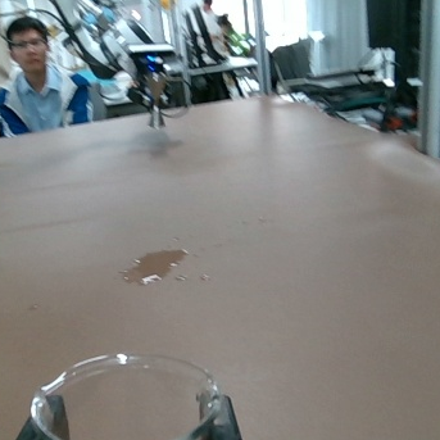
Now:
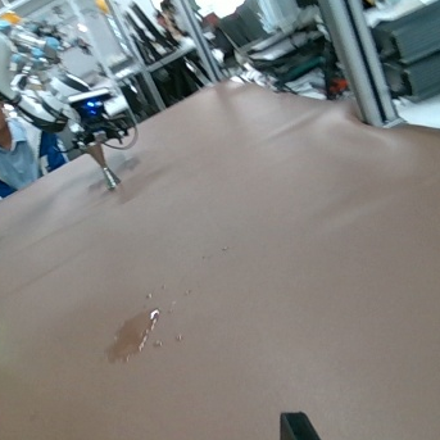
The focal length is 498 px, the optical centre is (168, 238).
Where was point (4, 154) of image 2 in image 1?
[33, 96]
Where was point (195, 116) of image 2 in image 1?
[238, 115]
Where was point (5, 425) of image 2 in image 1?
[0, 308]
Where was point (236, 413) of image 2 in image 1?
[263, 349]
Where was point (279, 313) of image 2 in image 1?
[316, 280]
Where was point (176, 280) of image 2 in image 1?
[206, 232]
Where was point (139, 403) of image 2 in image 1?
[154, 320]
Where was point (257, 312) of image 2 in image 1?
[292, 274]
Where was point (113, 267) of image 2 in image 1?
[137, 209]
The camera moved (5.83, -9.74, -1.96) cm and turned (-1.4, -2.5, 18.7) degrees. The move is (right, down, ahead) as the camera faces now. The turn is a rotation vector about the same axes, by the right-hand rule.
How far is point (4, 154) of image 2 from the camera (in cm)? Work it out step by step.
Same point in image 1: (33, 96)
Lens distortion: small
Corrected for the turn = (33, 96) rotated by (1.4, 2.5, -18.7) degrees = (15, 132)
Shift in y = 132 − 154 = -22 px
Pixels from centre = 132 − 238 = -106 px
Depth = (focal length × move down − pixels from centre × move ahead) / shift = (498 × (-9.74) − (-106) × (-1.96)) / (-22) = (-4850.52 − 207.76) / (-22) = -5058.28 / (-22) = 229.9 cm
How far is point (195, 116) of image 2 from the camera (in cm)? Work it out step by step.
Same point in image 1: (238, 115)
Lens distortion: small
Corrected for the turn = (238, 115) rotated by (1.4, 2.5, -18.7) degrees = (215, 82)
Shift in y = 82 − 116 = -34 px
Pixels from centre = 82 − 238 = -156 px
Depth = (focal length × move down − pixels from centre × move ahead) / shift = (498 × (-9.74) − (-156) × (-1.96)) / (-34) = (-4850.52 − 305.76) / (-34) = -5156.28 / (-34) = 151.7 cm
